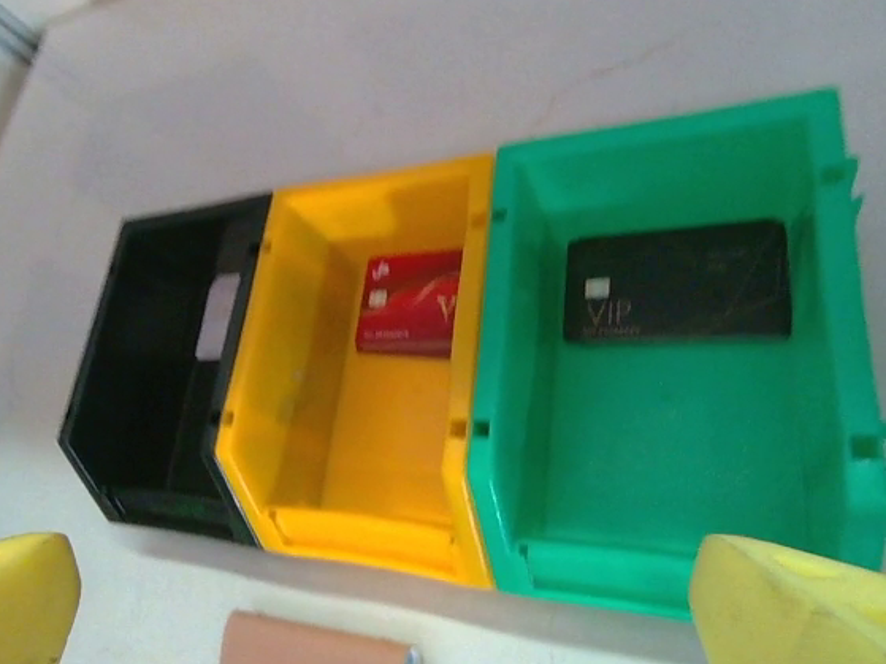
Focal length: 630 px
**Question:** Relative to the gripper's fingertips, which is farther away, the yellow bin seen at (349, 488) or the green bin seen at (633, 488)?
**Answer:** the yellow bin

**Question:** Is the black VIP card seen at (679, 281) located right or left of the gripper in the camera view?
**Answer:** right

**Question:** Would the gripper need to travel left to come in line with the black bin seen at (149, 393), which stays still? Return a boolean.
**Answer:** true

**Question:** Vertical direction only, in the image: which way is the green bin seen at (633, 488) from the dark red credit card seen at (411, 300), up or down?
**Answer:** down

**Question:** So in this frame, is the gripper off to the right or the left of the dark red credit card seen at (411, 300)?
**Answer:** left

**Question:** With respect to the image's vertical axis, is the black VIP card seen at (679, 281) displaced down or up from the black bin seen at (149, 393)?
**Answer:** up

